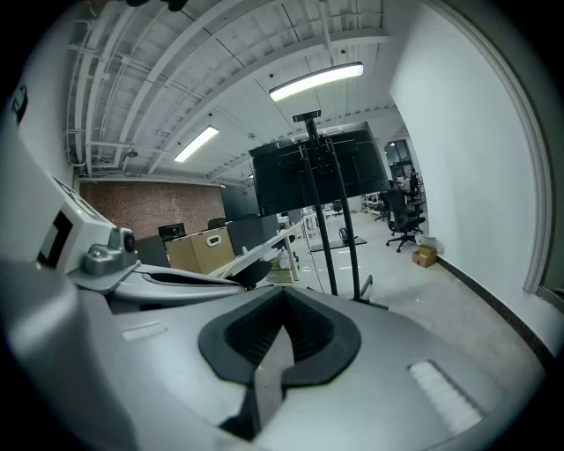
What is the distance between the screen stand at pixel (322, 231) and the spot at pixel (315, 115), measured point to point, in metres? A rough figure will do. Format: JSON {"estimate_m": 1.0}
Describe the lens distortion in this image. Strong fisheye curvature with dark corners
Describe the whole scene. A fisheye view shows an indoor workspace with a pale floor, a white wall on the right and a brick wall at the back left. A large dark screen on a black stand is near the middle, with office chairs and cardboard boxes further back. Grey equipment with a dark, ridged opening fills the foreground.
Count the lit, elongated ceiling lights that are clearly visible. Two
